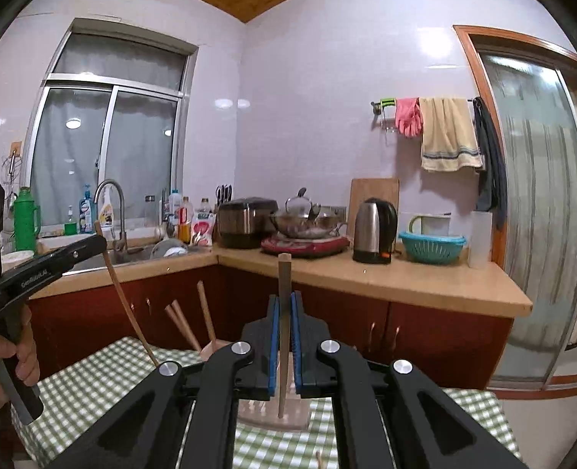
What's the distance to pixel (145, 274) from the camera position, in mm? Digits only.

712

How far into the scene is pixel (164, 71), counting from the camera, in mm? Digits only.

1313

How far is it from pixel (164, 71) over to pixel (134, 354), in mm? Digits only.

1902

